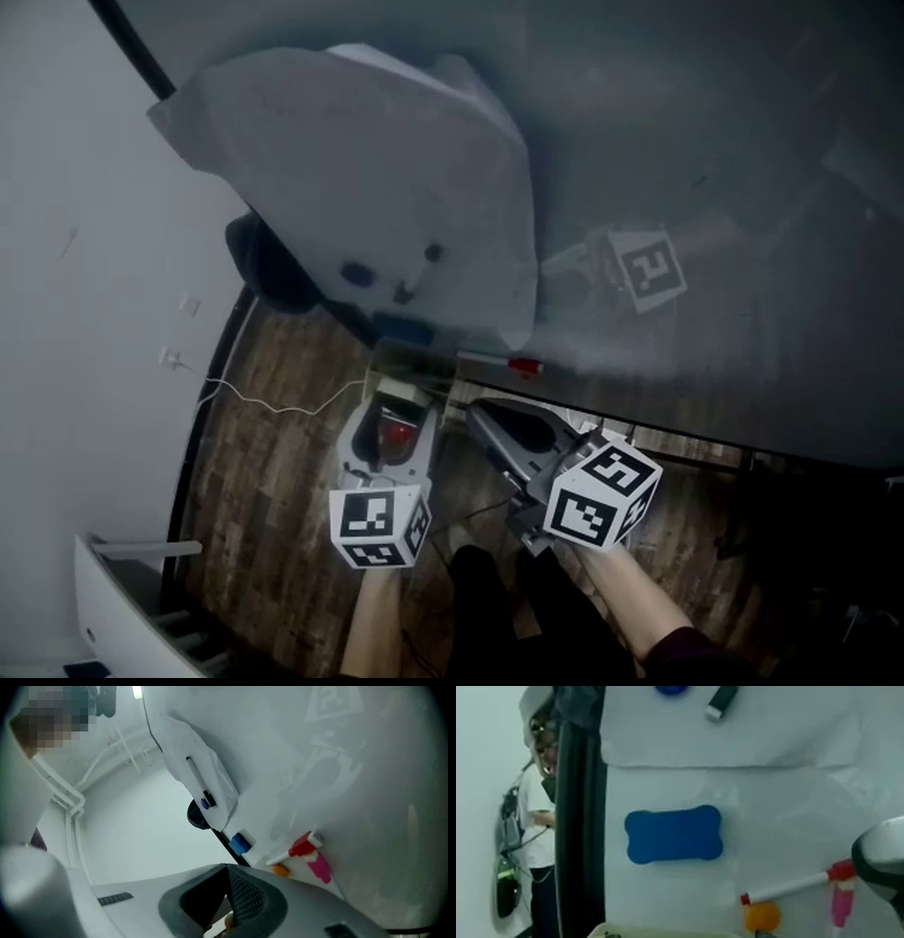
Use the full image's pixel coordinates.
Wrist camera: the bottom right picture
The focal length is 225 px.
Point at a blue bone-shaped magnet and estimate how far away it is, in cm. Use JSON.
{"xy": [674, 835], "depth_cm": 16.0}
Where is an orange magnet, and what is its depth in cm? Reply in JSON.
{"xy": [759, 915], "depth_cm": 16.6}
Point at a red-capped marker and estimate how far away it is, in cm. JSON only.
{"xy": [798, 883], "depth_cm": 16.5}
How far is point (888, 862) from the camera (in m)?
0.081
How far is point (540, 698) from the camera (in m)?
0.161
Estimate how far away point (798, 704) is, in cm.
15.7
